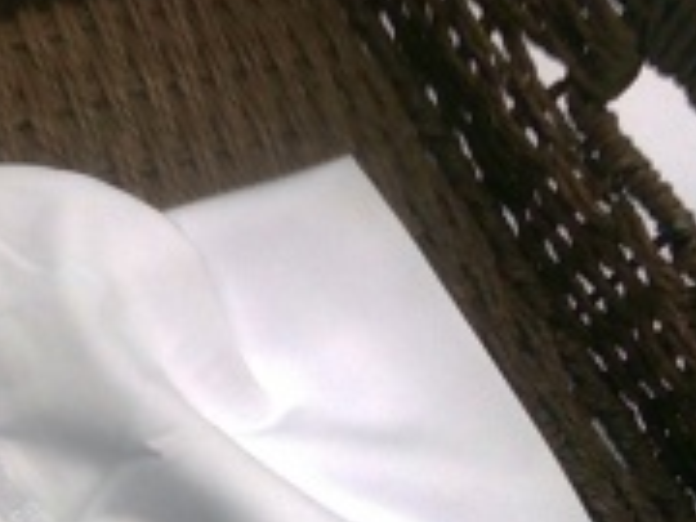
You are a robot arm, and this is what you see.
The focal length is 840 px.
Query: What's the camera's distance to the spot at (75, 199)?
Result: 20.4 cm
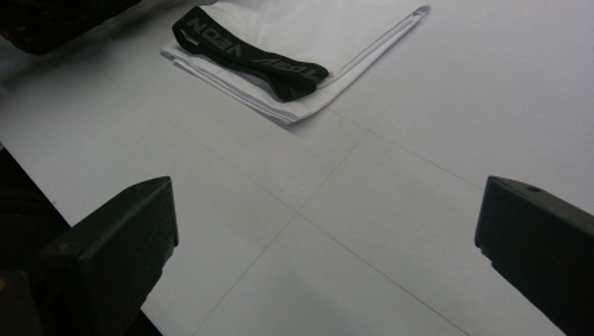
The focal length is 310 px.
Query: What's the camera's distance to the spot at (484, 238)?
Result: 9.0 cm
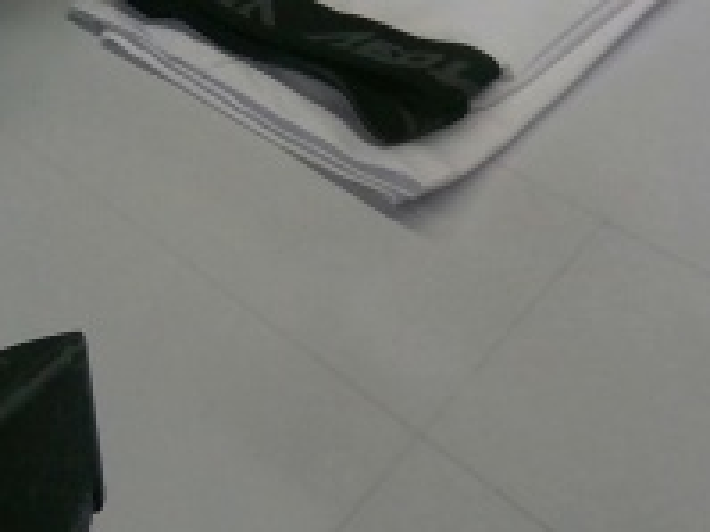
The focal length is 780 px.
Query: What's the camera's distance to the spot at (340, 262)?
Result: 24.6 cm
